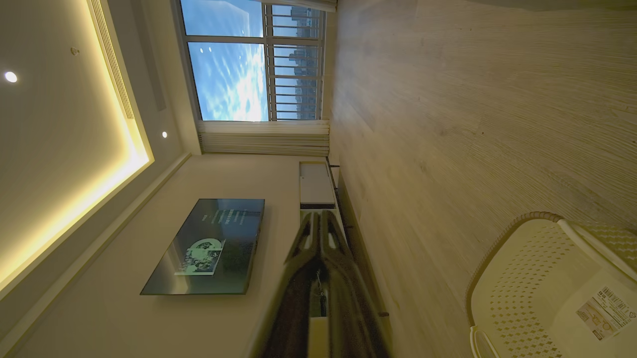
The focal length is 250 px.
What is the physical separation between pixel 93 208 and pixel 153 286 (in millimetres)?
1388

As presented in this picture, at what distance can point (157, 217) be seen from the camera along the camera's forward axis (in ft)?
9.03

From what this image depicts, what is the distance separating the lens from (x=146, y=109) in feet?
11.24

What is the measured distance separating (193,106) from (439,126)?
4188 millimetres

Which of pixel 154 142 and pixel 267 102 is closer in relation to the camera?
pixel 154 142

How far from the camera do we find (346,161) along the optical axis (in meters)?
2.71

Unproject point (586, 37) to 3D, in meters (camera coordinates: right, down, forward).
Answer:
(0.473, -0.253, 0.411)

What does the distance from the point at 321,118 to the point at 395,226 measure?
10.686 ft

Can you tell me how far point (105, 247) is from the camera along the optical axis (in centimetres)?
232.8

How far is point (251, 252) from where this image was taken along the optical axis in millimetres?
2122

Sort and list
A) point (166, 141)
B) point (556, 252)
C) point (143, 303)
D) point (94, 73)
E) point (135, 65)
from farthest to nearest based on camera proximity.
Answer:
point (166, 141) → point (135, 65) → point (94, 73) → point (143, 303) → point (556, 252)

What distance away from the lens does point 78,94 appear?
2611 millimetres

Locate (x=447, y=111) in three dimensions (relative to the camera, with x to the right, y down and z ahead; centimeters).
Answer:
(44.6, -23.8, 85.1)

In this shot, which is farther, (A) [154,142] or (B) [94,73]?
(A) [154,142]

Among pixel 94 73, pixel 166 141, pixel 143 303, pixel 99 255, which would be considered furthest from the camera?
pixel 166 141

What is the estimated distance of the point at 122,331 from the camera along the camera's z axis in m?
1.65

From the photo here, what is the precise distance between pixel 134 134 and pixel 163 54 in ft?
4.46

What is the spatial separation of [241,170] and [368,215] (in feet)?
8.05

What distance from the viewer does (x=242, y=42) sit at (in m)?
3.98

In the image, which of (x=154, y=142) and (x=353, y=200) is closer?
(x=353, y=200)

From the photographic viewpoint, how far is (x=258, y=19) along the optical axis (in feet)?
12.60

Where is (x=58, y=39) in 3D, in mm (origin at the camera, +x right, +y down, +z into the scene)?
(-2621, -1431, 2380)

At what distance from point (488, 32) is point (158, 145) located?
4.13m
